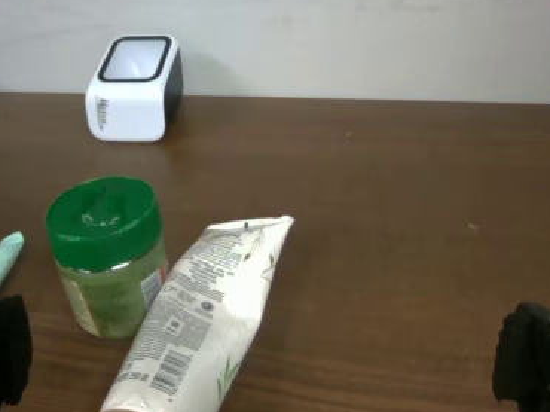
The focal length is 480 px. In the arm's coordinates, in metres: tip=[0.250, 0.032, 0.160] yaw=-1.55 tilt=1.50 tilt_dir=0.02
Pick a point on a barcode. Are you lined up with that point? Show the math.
Barcode: at (176, 362)
Where the gripper would land if lowered vertically: below the image
Error right in the image ≈ -0.048 m
Error up in the image ≈ 0.093 m
Image right, in the arm's axes = (cos(yaw), sin(yaw)) = (cos(-1.55), sin(-1.55)) = (0.021, -1.000)
Image up, in the arm's axes = (-sin(yaw), cos(yaw)) = (1.000, 0.021)
Move = error right × image right + error up × image up = -0.048 × (0.021, -1.000) + 0.093 × (1.000, 0.021) = (0.092, 0.050) m
Target = tip + move = (0.250, 0.032) + (0.092, 0.050) = (0.342, 0.082) m
Length of the move = √(0.092² + 0.050²) = 0.105 m
Lined up (within 0.02 m)? 0.105 ≥ 0.02, so no
